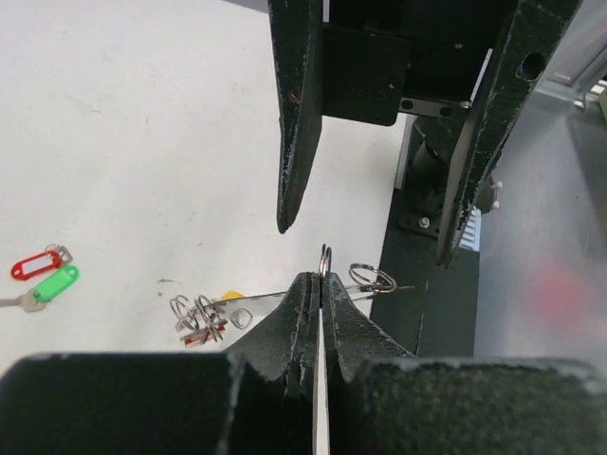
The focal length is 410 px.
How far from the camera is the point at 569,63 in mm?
640

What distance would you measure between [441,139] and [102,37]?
507mm

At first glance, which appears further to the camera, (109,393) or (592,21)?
(592,21)

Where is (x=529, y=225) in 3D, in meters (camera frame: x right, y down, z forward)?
(0.314, -0.003, 0.552)

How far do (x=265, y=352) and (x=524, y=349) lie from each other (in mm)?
479

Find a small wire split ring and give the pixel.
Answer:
(324,259)

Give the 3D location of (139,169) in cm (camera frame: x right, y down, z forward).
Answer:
(-20.3, -7.2, 52.3)

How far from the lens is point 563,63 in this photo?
2.109 feet

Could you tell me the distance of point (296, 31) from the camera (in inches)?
5.69

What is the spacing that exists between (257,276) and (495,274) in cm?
29.9

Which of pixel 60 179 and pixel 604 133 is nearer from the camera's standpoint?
pixel 60 179

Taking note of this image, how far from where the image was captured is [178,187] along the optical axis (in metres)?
0.517

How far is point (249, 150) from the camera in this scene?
0.553m

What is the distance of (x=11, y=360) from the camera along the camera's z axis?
407 mm

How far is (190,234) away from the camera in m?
0.489

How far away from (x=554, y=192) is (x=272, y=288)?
0.434 m

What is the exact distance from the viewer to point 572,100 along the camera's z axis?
26.29 inches

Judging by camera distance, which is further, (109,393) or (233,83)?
(233,83)
